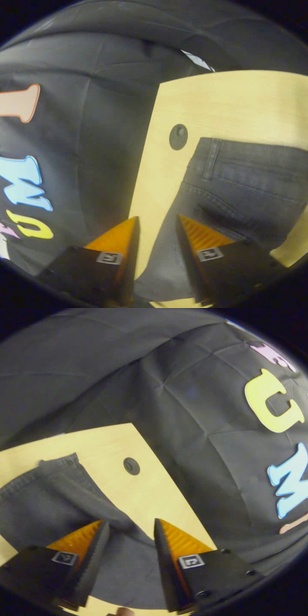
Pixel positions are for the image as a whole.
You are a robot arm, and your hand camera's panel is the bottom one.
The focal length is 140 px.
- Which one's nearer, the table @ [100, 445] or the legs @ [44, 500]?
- the legs
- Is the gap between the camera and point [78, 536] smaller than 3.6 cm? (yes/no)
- no
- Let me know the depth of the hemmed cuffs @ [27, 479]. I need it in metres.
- 0.161 m
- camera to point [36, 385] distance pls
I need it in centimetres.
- 40.2 cm
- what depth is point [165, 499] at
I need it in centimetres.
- 45.7 cm
